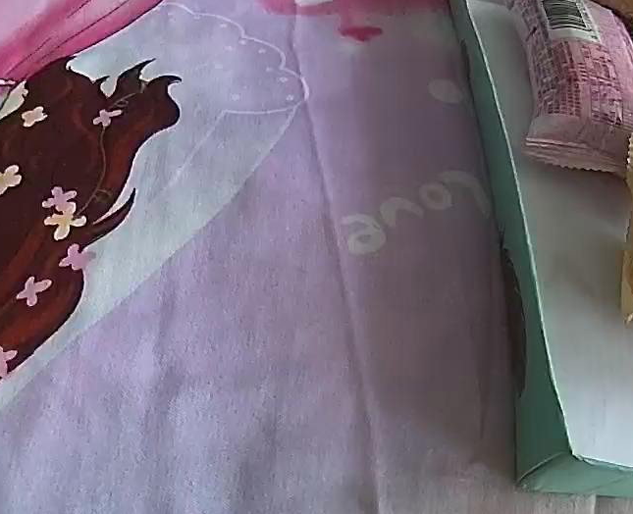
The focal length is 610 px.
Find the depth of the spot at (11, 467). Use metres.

Looks like 0.14 metres.

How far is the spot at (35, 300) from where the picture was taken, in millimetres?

I'd say 166 millimetres.

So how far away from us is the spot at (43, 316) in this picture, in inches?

That's 6 inches.

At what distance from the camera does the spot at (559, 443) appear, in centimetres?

It's roughly 12 centimetres from the lens.

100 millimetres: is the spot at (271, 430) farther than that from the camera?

Yes.

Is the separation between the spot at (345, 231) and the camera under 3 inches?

No.

